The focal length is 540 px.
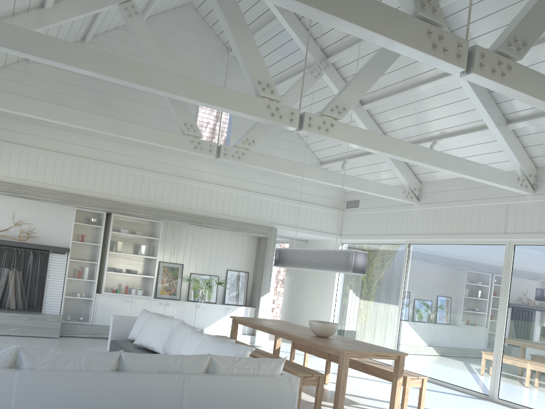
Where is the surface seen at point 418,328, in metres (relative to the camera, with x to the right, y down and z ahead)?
(2.58, 2.19, 9.40)

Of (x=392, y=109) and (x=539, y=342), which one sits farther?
(x=392, y=109)

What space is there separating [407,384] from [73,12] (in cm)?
625

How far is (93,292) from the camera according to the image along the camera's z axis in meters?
9.41

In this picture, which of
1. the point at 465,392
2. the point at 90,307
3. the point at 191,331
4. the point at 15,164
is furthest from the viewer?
the point at 90,307

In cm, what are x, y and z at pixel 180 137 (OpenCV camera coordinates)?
(-131, -94, 784)

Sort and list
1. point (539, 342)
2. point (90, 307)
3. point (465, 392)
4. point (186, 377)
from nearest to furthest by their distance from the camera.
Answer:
1. point (186, 377)
2. point (539, 342)
3. point (465, 392)
4. point (90, 307)

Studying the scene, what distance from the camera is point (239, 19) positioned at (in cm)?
578

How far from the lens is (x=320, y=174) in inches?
352

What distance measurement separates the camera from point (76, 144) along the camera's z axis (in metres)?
9.34

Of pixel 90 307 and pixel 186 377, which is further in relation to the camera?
pixel 90 307

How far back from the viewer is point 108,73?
5096mm

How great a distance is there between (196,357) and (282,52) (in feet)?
22.3

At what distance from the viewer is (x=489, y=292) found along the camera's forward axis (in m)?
8.29

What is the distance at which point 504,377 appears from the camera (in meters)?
7.76

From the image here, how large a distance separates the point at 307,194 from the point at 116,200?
3.99 meters

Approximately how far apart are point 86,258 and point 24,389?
248 inches

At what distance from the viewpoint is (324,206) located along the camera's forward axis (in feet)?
38.5

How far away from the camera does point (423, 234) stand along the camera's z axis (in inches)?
382

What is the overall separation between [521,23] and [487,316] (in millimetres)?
5170

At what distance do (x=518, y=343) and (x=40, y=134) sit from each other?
8152 mm

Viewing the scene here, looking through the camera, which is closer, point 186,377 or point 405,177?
point 186,377

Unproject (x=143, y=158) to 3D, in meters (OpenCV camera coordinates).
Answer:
(-2.34, -0.82, 9.88)
